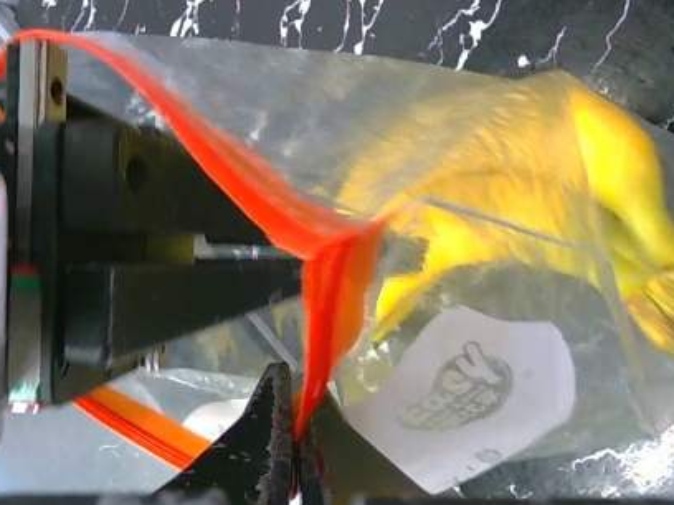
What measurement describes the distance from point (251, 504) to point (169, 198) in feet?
0.302

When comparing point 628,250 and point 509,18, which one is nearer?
point 628,250

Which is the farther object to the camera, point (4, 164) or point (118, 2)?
point (118, 2)

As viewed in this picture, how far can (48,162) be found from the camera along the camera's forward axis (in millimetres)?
130

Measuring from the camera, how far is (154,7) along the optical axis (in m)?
0.492

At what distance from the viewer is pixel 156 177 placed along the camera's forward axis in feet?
0.473

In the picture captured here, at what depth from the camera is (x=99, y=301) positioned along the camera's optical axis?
13.0 centimetres

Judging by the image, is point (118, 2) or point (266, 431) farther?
point (118, 2)

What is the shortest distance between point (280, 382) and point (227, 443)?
0.033 m

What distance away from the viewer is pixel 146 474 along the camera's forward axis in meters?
0.532

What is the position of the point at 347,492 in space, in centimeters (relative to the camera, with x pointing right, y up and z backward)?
(0.1, -2.9, -7.6)

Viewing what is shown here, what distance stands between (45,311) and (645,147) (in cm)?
21.4

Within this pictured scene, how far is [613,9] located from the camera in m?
0.298

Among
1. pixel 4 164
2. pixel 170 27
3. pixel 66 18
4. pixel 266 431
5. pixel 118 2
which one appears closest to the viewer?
pixel 266 431

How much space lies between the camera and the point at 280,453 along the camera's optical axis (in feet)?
0.297

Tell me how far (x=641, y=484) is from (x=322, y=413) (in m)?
0.250

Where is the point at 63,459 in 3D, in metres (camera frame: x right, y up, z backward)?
(-0.272, -0.206, -0.616)

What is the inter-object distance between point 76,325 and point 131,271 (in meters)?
0.016

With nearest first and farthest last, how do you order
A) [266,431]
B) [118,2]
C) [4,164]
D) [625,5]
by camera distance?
[266,431] < [4,164] < [625,5] < [118,2]

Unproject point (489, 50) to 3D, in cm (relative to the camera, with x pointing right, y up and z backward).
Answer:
(7.6, 10.1, -33.4)

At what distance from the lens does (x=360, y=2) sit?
379 mm

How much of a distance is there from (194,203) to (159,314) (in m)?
0.029

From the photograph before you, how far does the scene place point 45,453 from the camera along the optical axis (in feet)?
2.096
